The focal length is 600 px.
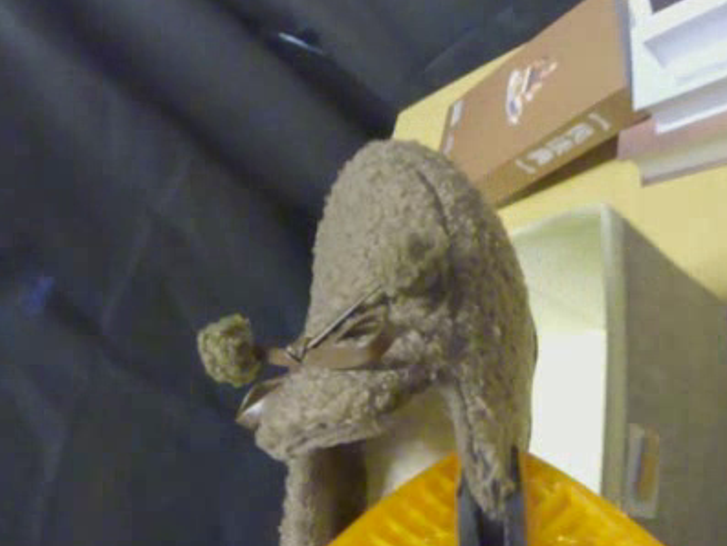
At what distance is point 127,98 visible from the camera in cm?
80.4

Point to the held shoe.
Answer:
(411, 314)

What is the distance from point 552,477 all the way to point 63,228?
0.76 m

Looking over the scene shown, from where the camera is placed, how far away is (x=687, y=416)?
24.1 centimetres

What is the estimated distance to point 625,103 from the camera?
1.344 feet

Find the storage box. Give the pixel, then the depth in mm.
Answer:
(658,369), 230 mm

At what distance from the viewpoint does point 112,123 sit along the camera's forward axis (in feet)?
2.59

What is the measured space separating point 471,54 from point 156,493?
0.90 m

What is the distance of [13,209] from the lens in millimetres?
697

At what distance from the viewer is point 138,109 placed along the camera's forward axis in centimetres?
81.3

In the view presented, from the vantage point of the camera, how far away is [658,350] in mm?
233

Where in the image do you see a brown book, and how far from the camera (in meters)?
(535,103), 0.505 meters

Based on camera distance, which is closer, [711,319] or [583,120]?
[711,319]

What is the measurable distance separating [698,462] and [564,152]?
0.33m

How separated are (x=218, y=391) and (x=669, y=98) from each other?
0.68 metres

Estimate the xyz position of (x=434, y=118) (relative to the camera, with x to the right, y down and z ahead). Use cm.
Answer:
(9.6, -25.0, 82.1)

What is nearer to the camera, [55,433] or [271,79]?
[55,433]

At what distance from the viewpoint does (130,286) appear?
2.515 ft

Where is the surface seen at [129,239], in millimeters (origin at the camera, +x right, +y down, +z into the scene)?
(-322, -46, 777)

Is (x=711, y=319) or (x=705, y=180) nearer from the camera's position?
(x=711, y=319)
